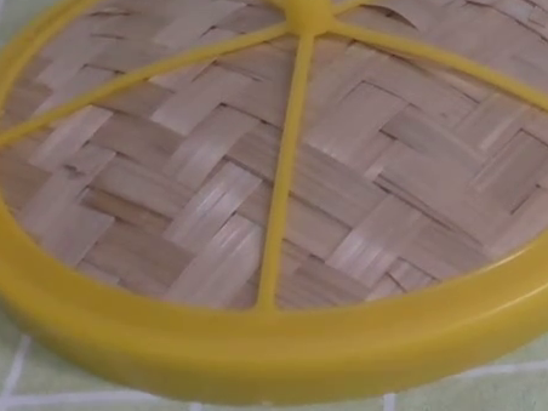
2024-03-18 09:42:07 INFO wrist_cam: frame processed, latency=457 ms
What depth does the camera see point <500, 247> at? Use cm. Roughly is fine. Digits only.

28

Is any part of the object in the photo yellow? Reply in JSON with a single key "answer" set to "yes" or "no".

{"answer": "yes"}

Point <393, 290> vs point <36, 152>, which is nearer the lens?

point <393, 290>

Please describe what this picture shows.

A round object with a yellow plastic rim and spokes over a woven, light brown panel lies on a pale green surface with white lines.

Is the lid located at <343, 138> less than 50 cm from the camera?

yes

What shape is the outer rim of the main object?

Round

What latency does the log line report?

457 ms

